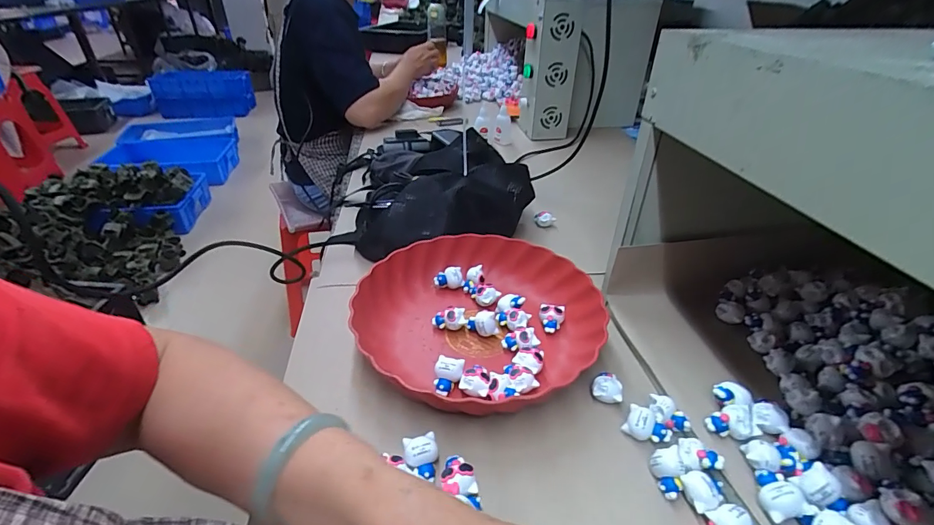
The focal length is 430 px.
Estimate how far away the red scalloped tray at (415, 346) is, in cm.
44.6
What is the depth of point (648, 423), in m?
0.34
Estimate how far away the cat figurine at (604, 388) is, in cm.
38.3
